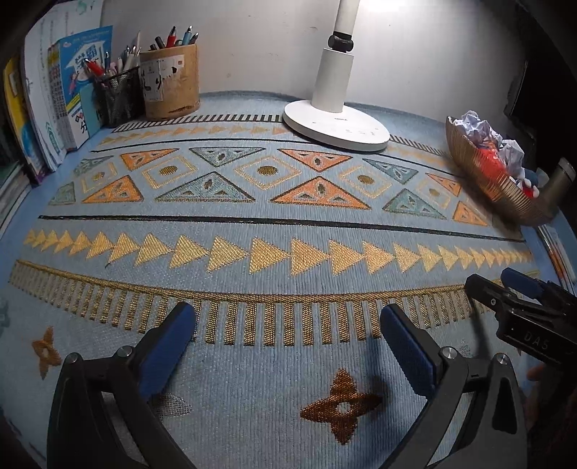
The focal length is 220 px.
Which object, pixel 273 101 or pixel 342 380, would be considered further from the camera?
pixel 273 101

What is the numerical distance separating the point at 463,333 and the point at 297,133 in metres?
0.282

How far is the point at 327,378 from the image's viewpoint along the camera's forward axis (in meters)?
0.100

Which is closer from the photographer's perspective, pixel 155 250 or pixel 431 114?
pixel 155 250

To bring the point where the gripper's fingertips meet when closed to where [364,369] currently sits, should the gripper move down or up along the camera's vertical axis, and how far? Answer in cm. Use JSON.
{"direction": "down", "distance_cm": 3.7}

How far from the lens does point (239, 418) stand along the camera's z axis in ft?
0.269

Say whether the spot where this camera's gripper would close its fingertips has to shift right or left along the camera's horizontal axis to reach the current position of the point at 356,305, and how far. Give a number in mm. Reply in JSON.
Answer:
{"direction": "right", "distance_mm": 44}

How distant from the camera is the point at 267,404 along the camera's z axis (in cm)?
8.8

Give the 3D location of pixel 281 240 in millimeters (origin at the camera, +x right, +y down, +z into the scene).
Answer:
(-3, 0, 153)

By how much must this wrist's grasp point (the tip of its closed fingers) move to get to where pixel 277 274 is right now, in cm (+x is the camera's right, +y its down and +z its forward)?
(-0.5, -1.4, 0.6)

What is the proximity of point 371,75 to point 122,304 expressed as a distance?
46.9 cm

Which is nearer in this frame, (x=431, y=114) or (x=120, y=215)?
(x=120, y=215)

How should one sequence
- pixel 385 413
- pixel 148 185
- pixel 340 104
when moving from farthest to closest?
pixel 340 104 → pixel 148 185 → pixel 385 413

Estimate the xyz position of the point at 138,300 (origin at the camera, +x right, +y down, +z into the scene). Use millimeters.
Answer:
(-91, 37, 112)

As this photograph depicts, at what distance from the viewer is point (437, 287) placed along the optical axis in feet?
0.462

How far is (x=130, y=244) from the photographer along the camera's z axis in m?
0.134

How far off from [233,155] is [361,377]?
22.2 cm

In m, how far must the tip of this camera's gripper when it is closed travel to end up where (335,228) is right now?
0.068

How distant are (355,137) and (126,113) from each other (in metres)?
0.379

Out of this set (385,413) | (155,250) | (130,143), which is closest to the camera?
(385,413)

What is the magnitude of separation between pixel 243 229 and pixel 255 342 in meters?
0.079

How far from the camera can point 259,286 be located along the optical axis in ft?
0.427

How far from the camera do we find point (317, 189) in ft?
0.632

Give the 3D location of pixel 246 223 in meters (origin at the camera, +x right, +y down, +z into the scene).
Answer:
(-0.029, -0.013, 0.160)

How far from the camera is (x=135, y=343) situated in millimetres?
95

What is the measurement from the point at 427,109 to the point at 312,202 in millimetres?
398

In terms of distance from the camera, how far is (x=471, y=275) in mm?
138
